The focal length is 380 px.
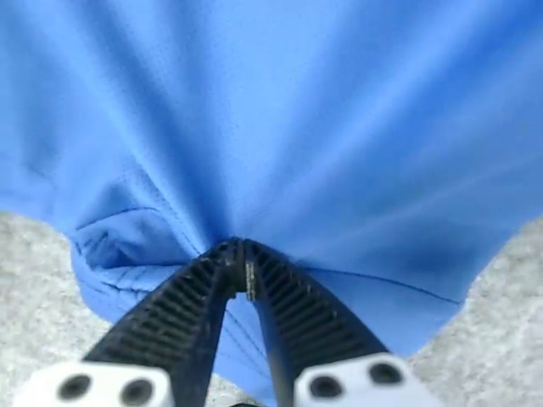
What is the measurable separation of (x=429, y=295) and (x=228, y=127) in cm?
9.0

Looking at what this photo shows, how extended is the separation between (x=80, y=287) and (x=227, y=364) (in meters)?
0.066

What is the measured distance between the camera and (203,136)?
11.6 centimetres

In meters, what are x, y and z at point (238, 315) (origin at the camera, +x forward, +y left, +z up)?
(0.143, 0.010, -0.043)

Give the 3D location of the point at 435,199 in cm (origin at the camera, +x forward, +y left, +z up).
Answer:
(11.8, -5.2, 0.0)

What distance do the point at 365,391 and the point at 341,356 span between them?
0.037ft

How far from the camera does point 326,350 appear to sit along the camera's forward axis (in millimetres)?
85

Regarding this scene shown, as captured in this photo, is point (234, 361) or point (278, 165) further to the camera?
point (234, 361)

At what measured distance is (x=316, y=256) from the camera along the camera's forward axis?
0.432ft

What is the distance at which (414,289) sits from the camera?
0.135m

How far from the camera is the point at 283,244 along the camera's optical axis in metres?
0.130

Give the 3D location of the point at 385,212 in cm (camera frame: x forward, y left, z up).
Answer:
(12.2, -3.8, -0.4)

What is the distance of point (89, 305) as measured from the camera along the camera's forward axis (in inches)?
6.02

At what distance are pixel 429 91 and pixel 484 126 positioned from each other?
0.018 m

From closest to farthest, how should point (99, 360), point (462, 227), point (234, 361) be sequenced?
1. point (99, 360)
2. point (462, 227)
3. point (234, 361)

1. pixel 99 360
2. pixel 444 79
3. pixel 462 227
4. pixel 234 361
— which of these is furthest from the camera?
pixel 234 361

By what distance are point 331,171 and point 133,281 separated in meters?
0.078

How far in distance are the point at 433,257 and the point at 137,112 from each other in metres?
0.105

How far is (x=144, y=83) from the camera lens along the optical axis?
109 mm

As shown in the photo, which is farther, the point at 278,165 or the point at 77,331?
the point at 77,331

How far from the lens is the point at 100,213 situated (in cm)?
13.1

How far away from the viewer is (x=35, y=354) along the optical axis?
17.2 cm

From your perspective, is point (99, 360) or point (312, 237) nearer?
point (99, 360)
